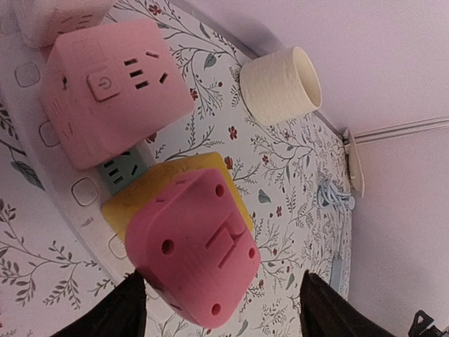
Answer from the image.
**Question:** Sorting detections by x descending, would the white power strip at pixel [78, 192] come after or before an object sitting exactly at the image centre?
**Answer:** After

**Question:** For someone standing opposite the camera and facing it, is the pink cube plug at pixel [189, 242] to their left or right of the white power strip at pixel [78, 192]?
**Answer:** Left

